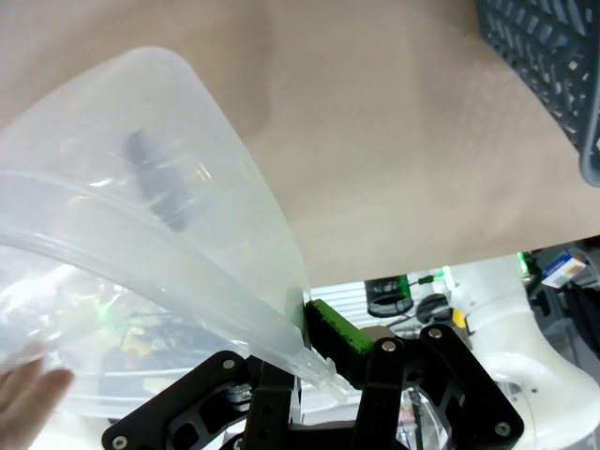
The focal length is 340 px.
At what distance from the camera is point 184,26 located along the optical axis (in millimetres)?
170

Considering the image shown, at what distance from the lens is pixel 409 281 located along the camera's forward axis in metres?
0.57

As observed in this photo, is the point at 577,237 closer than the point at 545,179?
No

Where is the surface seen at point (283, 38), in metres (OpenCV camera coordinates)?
(-0.010, -0.115, 0.181)

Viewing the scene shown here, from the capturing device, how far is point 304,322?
0.14 meters

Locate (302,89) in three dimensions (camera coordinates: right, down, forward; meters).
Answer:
(0.001, -0.092, 0.209)

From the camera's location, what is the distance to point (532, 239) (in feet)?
1.11

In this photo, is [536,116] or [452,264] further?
[452,264]

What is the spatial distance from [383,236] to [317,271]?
0.09 m

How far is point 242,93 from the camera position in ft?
0.69

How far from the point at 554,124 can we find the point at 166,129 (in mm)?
302

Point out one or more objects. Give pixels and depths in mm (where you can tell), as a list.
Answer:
- clear plastic tub (140, 187)
- dark lattice basket (553, 65): 106 mm
- tan bench (393, 141): 241 mm

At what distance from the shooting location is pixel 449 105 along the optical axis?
0.707 ft

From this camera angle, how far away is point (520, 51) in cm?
13.2

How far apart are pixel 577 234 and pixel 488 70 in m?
0.29

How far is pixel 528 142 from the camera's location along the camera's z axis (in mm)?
236

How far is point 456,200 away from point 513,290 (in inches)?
9.78

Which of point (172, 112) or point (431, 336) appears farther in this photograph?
point (172, 112)
